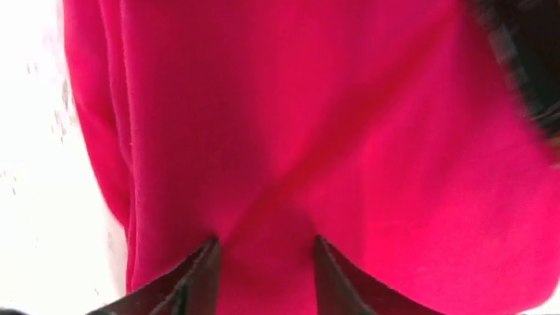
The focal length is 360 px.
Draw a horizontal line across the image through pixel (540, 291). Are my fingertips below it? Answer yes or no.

no

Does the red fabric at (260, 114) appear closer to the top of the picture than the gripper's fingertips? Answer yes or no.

yes

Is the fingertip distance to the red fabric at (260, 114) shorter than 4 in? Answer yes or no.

yes

